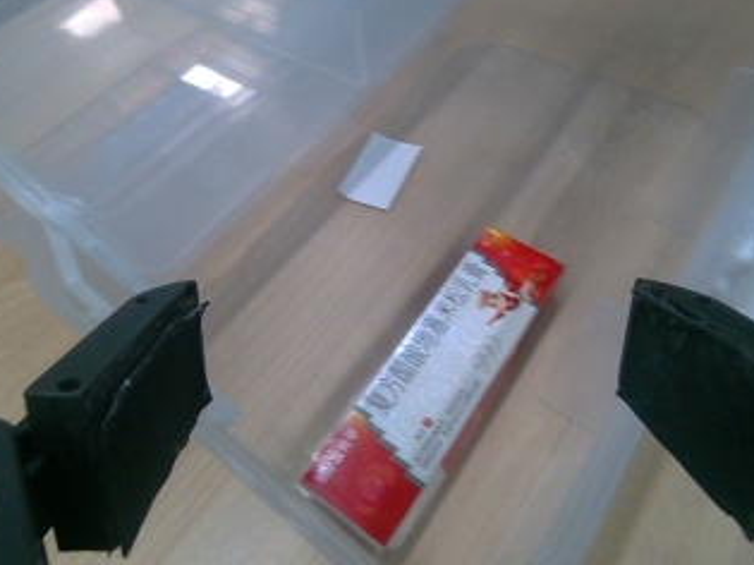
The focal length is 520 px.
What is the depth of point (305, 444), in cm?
22.3
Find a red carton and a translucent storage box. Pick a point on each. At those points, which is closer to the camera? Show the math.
Red carton: pixel (388, 451), depth ≈ 18.9 cm
Translucent storage box: pixel (135, 128), depth ≈ 34.5 cm
Depths: 18.9 < 34.5
Answer: red carton
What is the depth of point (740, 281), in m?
0.24
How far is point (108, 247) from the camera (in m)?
0.29
